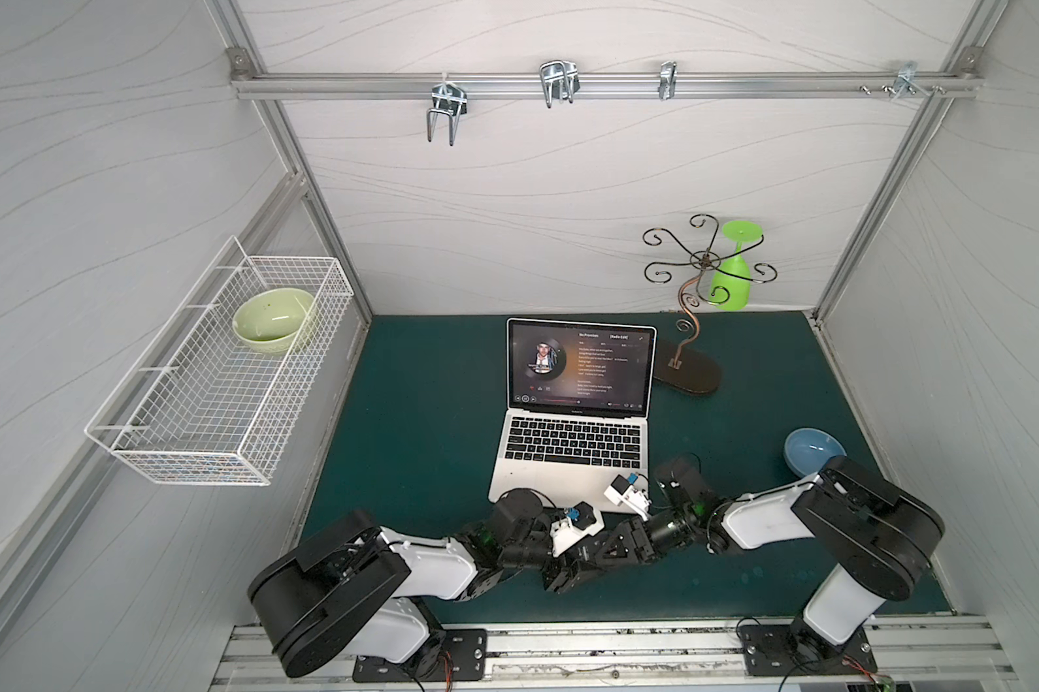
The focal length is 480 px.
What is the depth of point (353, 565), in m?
0.504
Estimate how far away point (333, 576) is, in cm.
49.5
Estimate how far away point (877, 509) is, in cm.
51.8
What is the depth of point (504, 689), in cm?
73.1
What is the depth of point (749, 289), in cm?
99.4
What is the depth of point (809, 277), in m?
1.195
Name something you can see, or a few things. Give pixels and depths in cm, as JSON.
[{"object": "white wire basket", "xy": [256, 342], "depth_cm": 67.1}, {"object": "silver laptop", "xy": [577, 424], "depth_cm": 101.9}, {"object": "green ceramic bowl", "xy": [268, 322], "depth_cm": 74.8}, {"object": "brown copper cup holder stand", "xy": [709, 262], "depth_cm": 88.7}, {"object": "green plastic goblet", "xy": [730, 276], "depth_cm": 86.1}]
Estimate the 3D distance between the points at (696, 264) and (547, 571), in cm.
59.4
